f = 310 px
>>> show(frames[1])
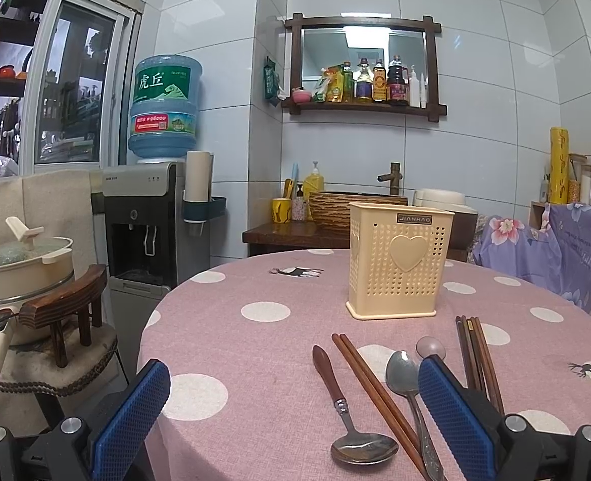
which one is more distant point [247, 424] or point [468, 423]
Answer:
Point [247, 424]
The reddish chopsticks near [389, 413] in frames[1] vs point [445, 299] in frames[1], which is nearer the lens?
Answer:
The reddish chopsticks near [389, 413] in frames[1]
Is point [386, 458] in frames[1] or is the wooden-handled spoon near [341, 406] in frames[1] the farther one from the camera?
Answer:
The wooden-handled spoon near [341, 406] in frames[1]
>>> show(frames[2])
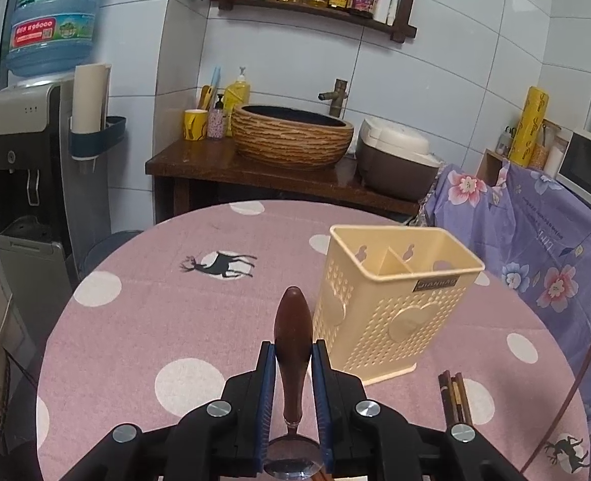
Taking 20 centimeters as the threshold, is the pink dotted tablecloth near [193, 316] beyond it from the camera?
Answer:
Yep
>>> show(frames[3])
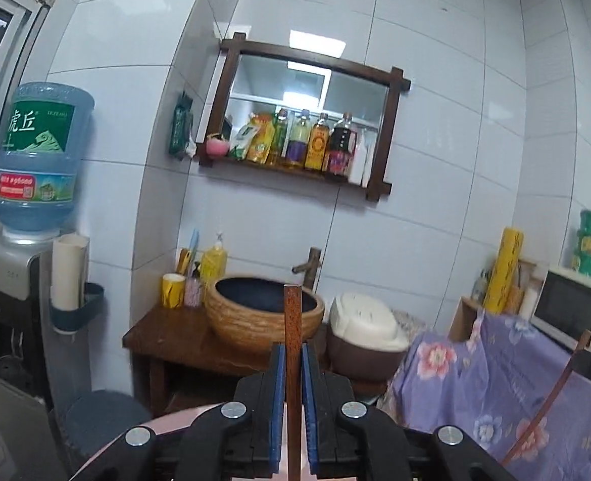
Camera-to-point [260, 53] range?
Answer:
~108.5 centimeters
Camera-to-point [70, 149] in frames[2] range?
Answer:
~58.6 centimeters
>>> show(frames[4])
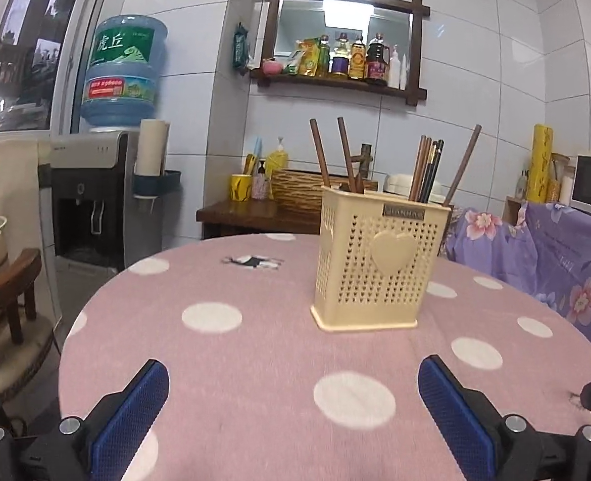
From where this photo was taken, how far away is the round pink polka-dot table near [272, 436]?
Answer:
~18.4 centimeters
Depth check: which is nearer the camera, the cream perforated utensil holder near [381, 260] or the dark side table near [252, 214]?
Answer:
The cream perforated utensil holder
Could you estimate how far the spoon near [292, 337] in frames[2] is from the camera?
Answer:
~11.1 centimeters
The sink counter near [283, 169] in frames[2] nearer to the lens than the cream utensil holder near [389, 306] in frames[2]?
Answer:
Nope
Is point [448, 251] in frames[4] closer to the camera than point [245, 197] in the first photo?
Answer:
Yep
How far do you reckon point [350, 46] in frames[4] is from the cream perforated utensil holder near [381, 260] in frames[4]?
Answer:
~120.4 centimeters
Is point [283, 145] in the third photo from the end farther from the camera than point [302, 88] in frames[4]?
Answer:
Nope
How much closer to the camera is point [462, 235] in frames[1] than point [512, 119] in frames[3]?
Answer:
26.5 centimeters
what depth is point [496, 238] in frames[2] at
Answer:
~84.5 centimeters
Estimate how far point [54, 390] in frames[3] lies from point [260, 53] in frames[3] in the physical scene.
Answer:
~137.1 centimeters
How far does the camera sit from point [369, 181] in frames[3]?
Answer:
~115.3 centimeters
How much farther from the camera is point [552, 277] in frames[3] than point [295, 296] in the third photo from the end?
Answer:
72.1 centimeters
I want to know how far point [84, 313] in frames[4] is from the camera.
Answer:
~29.6 centimeters
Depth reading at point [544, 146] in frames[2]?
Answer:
~94.4 centimeters
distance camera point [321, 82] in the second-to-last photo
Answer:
~114.1 centimeters
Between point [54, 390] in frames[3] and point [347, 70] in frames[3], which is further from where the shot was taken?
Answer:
Point [347, 70] in frames[3]
